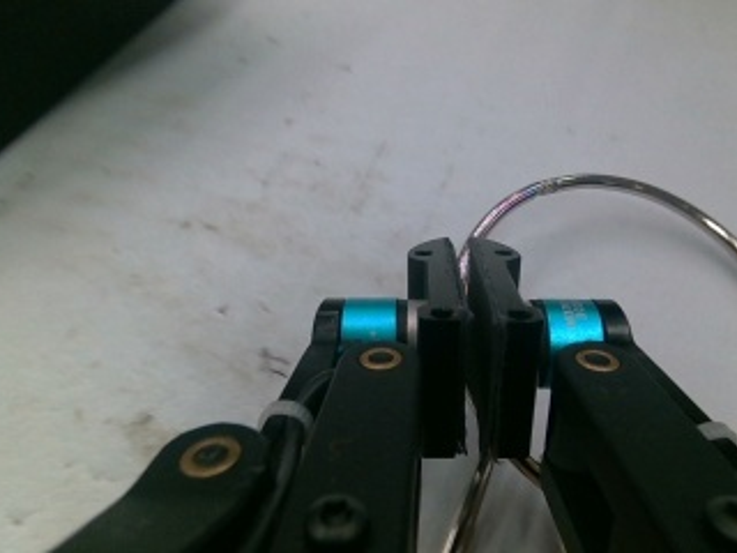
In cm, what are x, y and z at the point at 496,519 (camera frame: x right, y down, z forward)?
(2.7, 5.0, 10.1)

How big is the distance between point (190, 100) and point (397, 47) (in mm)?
75

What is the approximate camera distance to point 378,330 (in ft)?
0.28

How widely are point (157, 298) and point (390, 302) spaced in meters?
0.07

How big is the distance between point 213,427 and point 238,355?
62mm

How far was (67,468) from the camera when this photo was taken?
11.5 cm

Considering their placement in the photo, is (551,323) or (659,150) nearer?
(551,323)

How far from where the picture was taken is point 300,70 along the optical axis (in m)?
0.18

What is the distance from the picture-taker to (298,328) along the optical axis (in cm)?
12.8

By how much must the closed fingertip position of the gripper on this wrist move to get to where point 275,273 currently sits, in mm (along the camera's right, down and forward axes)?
(-45, -8, 25)

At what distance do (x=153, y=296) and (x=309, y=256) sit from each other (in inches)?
1.64

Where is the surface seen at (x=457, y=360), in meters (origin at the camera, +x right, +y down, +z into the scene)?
(0.014, 0.014, 0.080)

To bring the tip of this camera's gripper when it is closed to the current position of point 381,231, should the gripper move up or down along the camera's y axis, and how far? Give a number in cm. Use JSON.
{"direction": "up", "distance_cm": 2.0}

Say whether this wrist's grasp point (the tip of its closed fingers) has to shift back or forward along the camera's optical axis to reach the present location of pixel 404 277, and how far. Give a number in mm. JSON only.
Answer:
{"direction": "forward", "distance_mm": 21}

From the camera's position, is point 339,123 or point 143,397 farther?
point 339,123

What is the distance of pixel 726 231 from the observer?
130mm

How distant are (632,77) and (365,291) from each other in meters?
0.12

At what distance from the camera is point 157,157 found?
0.16 metres

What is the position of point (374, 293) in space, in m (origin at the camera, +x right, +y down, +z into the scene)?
(0.002, 0.005, 0.131)

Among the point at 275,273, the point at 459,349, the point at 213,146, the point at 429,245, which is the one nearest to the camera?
the point at 459,349

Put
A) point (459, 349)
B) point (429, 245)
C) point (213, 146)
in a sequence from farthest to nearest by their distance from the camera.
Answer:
point (213, 146) → point (429, 245) → point (459, 349)

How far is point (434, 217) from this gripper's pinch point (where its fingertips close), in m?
0.04

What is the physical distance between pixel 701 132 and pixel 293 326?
141 mm

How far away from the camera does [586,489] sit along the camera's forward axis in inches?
2.69

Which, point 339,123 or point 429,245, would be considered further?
point 339,123

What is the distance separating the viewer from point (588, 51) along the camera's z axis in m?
0.17

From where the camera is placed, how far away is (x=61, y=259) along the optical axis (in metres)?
0.14
